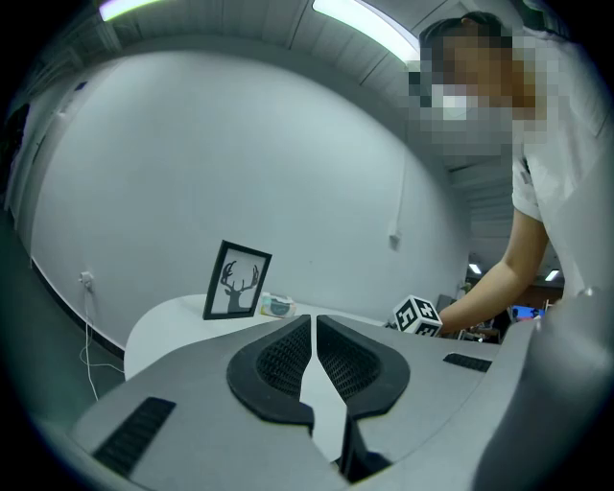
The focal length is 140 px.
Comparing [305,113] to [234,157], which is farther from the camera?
[305,113]

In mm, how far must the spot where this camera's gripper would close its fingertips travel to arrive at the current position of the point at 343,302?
763

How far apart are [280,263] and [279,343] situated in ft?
2.03

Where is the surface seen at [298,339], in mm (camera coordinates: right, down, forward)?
(-8, 63, 85)

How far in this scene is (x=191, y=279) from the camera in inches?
21.14

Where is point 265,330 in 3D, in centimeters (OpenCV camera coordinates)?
(-2.8, 5.3, 8.0)

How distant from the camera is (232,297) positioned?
34.5 centimetres

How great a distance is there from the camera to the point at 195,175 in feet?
1.75

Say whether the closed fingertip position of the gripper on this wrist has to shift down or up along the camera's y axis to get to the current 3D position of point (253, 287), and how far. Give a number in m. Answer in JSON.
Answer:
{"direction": "down", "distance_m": 0.070}

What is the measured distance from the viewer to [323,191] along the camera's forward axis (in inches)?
29.49

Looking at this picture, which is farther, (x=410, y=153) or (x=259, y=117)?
(x=410, y=153)

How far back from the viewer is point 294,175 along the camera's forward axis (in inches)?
27.29

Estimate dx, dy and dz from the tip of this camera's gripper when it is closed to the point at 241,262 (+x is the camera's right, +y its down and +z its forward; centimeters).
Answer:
(-18.6, -0.8, 24.1)

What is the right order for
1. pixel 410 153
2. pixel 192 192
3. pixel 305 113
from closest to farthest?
pixel 192 192, pixel 305 113, pixel 410 153

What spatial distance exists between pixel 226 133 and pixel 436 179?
1903 mm

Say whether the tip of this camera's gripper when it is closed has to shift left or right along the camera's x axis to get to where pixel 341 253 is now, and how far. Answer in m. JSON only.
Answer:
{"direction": "right", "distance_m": 0.159}

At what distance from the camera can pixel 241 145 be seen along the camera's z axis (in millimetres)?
601

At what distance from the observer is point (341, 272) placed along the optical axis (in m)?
0.79

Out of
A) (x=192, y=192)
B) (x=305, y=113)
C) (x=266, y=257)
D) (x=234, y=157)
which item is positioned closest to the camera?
(x=266, y=257)

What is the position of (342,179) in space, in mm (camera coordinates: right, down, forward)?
(181, -374, 787)

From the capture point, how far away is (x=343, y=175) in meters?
0.79

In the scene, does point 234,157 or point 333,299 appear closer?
point 234,157

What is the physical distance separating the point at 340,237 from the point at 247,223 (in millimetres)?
479

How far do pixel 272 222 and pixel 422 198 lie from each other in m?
1.29

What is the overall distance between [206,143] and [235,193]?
0.32 metres

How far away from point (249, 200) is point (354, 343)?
0.68m

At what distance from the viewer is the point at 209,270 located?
0.57m
